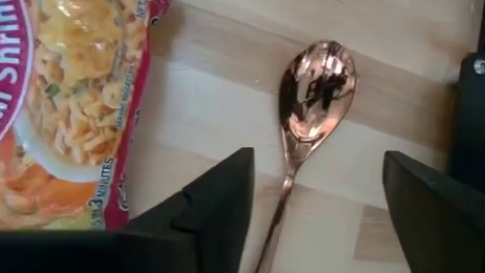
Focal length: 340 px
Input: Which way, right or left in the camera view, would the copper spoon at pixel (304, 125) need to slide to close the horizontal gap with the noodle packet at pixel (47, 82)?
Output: left
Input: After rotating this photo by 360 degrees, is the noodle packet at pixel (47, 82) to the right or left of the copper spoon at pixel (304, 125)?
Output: left
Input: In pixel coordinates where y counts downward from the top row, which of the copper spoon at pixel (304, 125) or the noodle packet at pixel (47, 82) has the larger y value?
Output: the copper spoon
